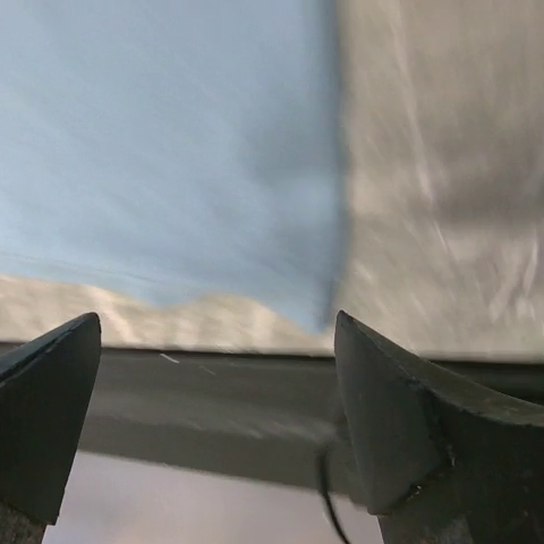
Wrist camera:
In order to align with the grey-blue cloth at (137, 147), should the arm translate left or right?
A: right
B: left
-> B: left
Range to the grey-blue cloth at (137, 147)?
A: 21.8 cm
B: 35.7 cm
-> A: 21.8 cm
